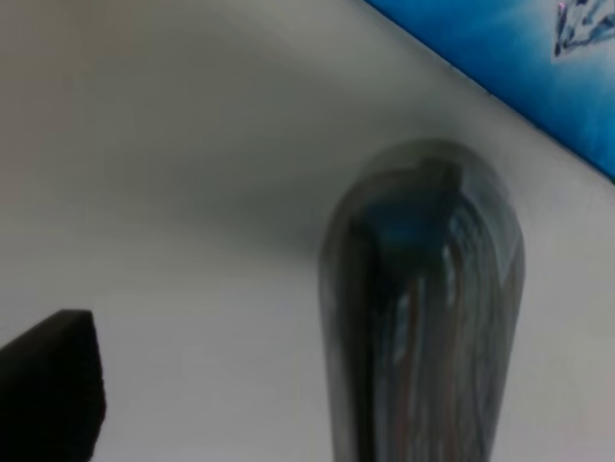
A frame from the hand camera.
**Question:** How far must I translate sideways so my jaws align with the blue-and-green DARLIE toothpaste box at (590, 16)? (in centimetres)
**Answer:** 4.2 cm right.

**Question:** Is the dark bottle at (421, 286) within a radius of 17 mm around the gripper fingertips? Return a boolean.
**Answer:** False

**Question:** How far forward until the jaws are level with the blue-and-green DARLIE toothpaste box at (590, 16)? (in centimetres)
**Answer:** 3.9 cm.

